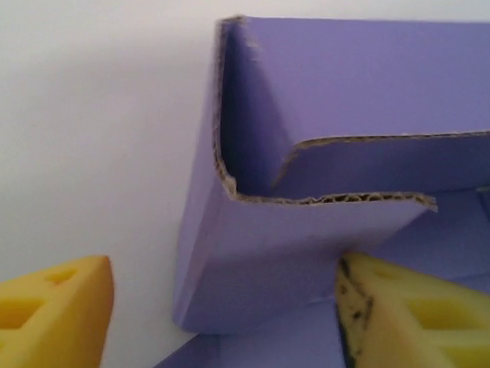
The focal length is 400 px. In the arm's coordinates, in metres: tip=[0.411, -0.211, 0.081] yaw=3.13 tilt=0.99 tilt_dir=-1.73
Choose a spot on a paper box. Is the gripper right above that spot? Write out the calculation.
Paper box: pixel (339, 123)
Where the gripper would land: (226, 275)
Offset right in the picture ≈ 0.011 m
Offset up in the picture ≈ 0.019 m
Picture right, in the arm's axes = (cos(yaw), sin(yaw)) = (cos(3.13), sin(3.13)) = (-1.000, 0.012)
Picture up, in the arm's axes = (-sin(yaw), cos(yaw)) = (-0.012, -1.000)
Move = offset right × picture right + offset up × picture up = 0.011 × (-1.000, 0.012) + 0.019 × (-0.012, -1.000) = (-0.011, -0.019) m
New position = tip + move = (0.411, -0.211) + (-0.011, -0.019) = (0.400, -0.230) m
Distance to move = √((-0.011)² + (-0.019)²) = 0.022 m
Lined up (within 0.02 m)? 0.022 ≥ 0.02, so no
